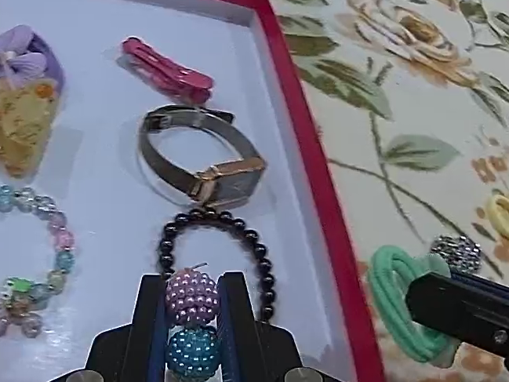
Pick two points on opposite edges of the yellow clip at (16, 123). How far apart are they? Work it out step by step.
Physical size ≈ 4.2 cm
Opposite edges: (5, 169), (28, 81)
Size in the image = √((28 - 5)² + (169 - 81)²) = 91 px
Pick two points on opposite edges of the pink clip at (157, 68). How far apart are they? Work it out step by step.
Physical size ≈ 5.9 cm
Opposite edges: (121, 49), (210, 98)
Size in the image = √((210 - 121)² + (98 - 49)²) = 102 px
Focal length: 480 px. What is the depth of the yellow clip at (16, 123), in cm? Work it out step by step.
Distance from the camera = focal length × physical size / size in the image = 480 × 4.2 / 91 = 22.2 cm
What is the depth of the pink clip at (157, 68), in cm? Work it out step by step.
Distance from the camera = focal length × physical size / size in the image = 480 × 5.9 / 102 = 27.8 cm
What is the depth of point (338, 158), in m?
0.293
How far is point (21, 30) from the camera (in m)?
0.243
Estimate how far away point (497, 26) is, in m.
0.523
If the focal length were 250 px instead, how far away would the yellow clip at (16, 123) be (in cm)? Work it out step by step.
Distance from the camera = focal length × physical size / size in the image = 250 × 4.2 / 91 = 11.5 cm
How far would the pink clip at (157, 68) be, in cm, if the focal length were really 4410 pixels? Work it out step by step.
Distance from the camera = focal length × physical size / size in the image = 4410 × 5.9 / 102 = 255.1 cm
